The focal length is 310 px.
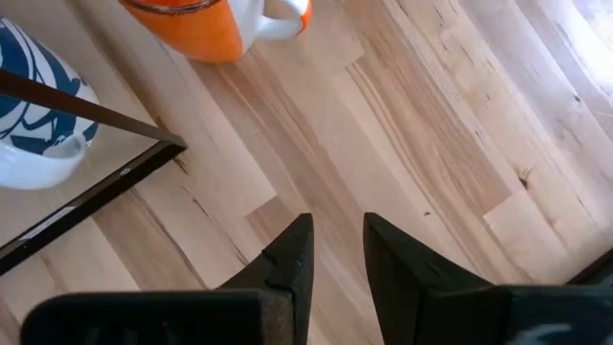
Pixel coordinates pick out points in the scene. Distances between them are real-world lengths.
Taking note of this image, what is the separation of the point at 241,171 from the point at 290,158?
4.1cm

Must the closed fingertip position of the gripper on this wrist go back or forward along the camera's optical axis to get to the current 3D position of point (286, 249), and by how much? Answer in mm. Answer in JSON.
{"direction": "back", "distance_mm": 33}

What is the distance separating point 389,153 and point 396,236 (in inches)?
7.17

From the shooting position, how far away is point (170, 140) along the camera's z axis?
8.50 inches

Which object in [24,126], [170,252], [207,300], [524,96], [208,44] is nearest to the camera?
[207,300]

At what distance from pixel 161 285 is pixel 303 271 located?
8.74 inches

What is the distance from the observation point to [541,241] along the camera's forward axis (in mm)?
264

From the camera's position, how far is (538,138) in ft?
0.878

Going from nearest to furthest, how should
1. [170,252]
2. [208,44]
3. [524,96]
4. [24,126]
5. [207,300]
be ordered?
1. [207,300]
2. [24,126]
3. [208,44]
4. [170,252]
5. [524,96]

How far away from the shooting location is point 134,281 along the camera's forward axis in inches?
9.63

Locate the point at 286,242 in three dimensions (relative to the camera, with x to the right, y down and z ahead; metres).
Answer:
(-0.007, 0.018, 0.081)

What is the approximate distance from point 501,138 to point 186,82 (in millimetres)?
270

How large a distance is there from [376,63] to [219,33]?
137 millimetres

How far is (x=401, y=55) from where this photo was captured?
0.869 ft

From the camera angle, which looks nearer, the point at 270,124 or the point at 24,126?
the point at 24,126

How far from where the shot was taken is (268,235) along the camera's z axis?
0.252 m

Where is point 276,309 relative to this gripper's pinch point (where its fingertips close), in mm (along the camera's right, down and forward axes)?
(-16, 0, -66)

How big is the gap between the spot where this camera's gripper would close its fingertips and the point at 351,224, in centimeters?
15.0

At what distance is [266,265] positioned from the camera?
0.224 feet

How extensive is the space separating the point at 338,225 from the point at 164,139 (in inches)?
5.71

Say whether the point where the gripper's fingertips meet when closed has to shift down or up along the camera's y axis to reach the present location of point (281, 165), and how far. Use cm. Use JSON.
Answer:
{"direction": "up", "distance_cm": 2.5}

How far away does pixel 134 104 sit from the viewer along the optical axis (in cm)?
21.1

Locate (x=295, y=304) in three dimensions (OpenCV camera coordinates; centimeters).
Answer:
(-0.3, 2.6, 6.1)

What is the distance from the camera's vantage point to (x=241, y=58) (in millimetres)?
258

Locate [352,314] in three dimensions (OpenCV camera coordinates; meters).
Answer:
(0.033, 0.115, 0.252)

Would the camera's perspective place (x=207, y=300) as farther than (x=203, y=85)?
No

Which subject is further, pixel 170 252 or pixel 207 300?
pixel 170 252
